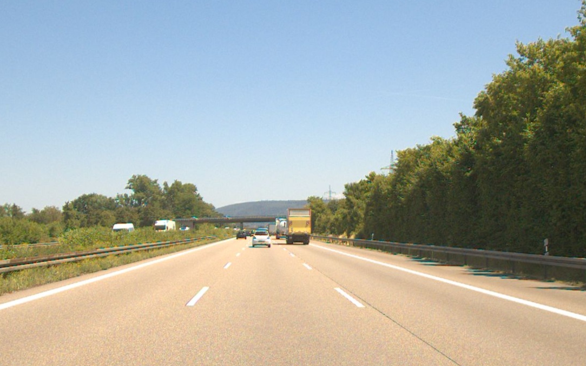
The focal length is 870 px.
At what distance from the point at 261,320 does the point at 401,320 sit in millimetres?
2411

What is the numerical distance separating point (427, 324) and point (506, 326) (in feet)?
4.19

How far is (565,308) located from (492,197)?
101 feet

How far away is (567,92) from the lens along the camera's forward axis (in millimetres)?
37506

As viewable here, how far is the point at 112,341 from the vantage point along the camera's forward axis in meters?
11.9

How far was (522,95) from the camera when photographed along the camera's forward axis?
41369 mm

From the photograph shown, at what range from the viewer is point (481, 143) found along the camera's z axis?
48.9 meters

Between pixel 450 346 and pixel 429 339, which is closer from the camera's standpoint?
pixel 450 346

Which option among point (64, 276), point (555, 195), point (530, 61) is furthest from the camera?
point (530, 61)

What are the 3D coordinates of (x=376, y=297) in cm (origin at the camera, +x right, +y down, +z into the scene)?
(193, 253, 2017)

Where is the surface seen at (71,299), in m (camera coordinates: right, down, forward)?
(-4.81, 2.42, 18.83)

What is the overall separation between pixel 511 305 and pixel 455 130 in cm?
4258

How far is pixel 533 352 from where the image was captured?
446 inches

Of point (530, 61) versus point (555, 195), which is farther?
point (530, 61)

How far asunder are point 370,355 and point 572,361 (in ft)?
7.84

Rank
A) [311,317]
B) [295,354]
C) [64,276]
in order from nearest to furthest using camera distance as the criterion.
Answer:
[295,354]
[311,317]
[64,276]

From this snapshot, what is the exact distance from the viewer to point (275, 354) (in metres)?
10.7

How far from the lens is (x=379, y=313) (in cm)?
1618

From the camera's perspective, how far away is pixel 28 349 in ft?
36.3

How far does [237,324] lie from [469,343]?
394 cm

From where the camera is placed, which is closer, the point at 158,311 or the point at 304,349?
the point at 304,349

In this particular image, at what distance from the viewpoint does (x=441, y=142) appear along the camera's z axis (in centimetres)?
6706

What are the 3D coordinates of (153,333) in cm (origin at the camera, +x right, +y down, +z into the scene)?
(-207, 213, 1286)
